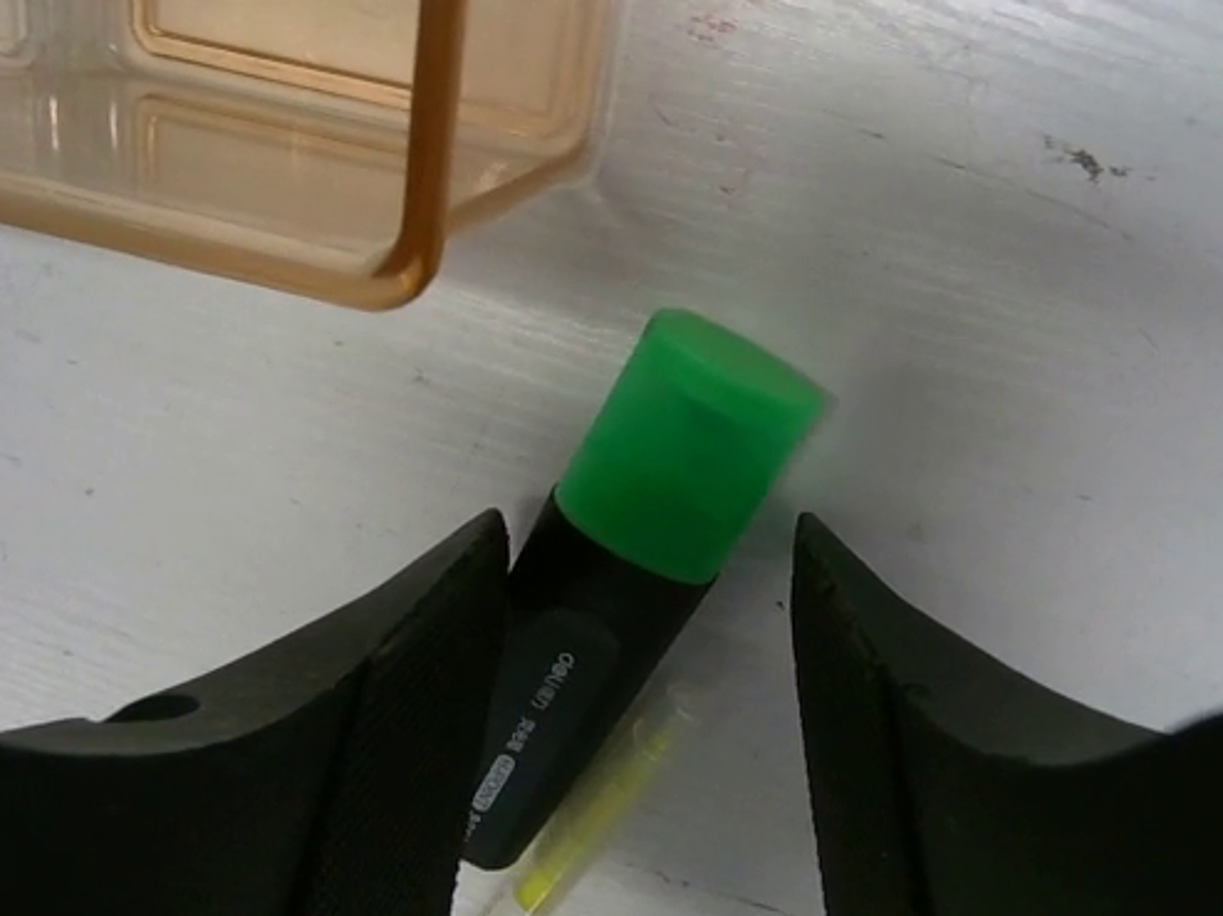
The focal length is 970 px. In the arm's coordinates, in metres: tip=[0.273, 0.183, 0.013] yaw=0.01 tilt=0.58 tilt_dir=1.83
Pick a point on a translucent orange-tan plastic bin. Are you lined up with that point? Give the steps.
Translucent orange-tan plastic bin: pixel (251, 50)
Where the gripper would land: (648, 538)
Error right in the picture: about -0.057 m
Error up in the picture: about 0.071 m
Picture right, in the arm's axes = (cos(yaw), sin(yaw)) = (cos(0.01), sin(0.01)) = (1.000, 0.010)
Picture up, in the arm's axes = (-sin(yaw), cos(yaw)) = (-0.010, 1.000)
Move = error right * picture right + error up * picture up = -0.057 * (1.000, 0.010) + 0.071 * (-0.010, 1.000) = (-0.058, 0.070) m
Target = tip + move = (0.273, 0.183) + (-0.058, 0.070) = (0.215, 0.253) m
Distance to move = sqrt((-0.058)^2 + 0.070^2) = 0.091 m
Lined up (within 0.02 m)? 0.091 >= 0.02, so no
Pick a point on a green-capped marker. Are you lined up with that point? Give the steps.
Green-capped marker: pixel (706, 414)
Where the gripper would land: (648, 538)
Error right in the picture: about 0.010 m
Error up in the picture: about 0.024 m
Picture right, in the arm's axes = (cos(yaw), sin(yaw)) = (cos(0.01), sin(0.01)) = (1.000, 0.010)
Picture up, in the arm's axes = (-sin(yaw), cos(yaw)) = (-0.010, 1.000)
Move = error right * picture right + error up * picture up = 0.010 * (1.000, 0.010) + 0.024 * (-0.010, 1.000) = (0.010, 0.024) m
Target = tip + move = (0.273, 0.183) + (0.010, 0.024) = (0.283, 0.207) m
Distance to move = sqrt(0.010^2 + 0.024^2) = 0.026 m
Lined up (within 0.02 m)? 0.026 >= 0.02, so no
